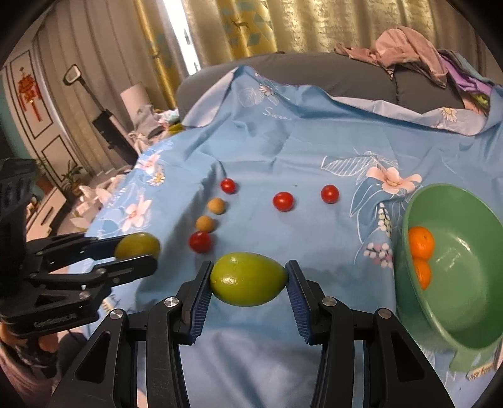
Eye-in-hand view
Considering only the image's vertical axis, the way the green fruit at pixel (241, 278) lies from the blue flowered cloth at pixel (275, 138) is down.
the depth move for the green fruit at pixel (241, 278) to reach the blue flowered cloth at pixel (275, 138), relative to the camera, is farther
